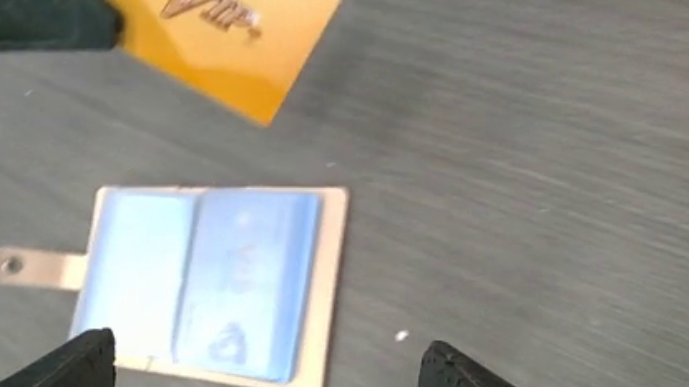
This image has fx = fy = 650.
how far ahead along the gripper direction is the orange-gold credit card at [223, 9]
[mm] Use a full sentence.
The approach-axis offset between the TCP and the orange-gold credit card at [223, 9] is 118 mm.
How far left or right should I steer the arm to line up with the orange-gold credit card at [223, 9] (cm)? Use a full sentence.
Compared with the fingertips, the orange-gold credit card at [223, 9] sits off to the side by 1.4 cm to the left.
